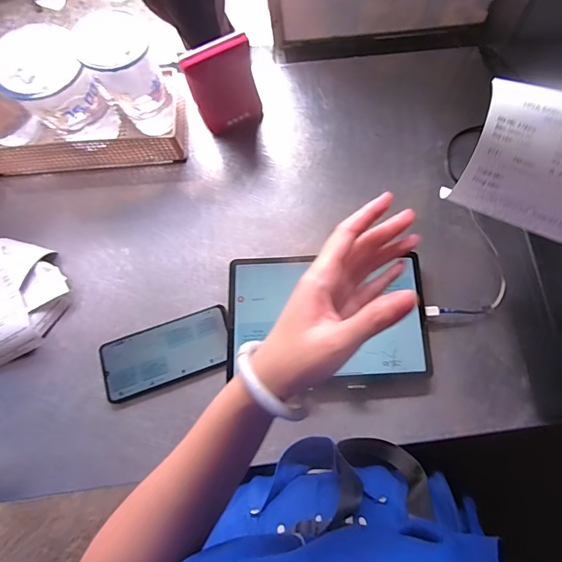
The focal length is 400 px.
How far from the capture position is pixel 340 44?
711 mm

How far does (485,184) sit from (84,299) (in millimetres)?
544

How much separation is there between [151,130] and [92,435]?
45.4 cm

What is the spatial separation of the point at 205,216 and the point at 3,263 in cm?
26.2

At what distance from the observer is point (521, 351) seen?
1.648ft

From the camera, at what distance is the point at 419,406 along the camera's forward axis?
19.73 inches

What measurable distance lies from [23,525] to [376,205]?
60.67 inches

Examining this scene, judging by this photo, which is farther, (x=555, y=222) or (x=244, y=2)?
(x=244, y=2)

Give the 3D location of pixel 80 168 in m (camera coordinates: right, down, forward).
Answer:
(-0.303, -0.177, 0.652)

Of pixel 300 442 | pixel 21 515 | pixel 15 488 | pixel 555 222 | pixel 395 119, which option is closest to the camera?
pixel 555 222

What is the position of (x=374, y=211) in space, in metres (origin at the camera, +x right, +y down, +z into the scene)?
(0.067, -0.050, 0.275)

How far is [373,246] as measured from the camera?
0.947 ft

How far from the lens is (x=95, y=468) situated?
0.53 metres

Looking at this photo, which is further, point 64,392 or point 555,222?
point 64,392

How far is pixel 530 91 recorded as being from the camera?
0.634 feet

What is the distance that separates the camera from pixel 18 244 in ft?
1.95

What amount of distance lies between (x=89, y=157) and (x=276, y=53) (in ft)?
1.19

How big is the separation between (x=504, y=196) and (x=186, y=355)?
437mm

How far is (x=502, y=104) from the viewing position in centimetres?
19.3

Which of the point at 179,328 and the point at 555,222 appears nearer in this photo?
the point at 555,222

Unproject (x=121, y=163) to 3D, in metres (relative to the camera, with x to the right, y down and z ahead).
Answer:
(-0.241, -0.187, 0.649)

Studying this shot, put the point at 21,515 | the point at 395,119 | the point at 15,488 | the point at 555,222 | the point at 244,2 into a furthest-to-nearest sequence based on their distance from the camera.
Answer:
the point at 21,515, the point at 244,2, the point at 395,119, the point at 15,488, the point at 555,222

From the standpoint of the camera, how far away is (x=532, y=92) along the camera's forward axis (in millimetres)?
194
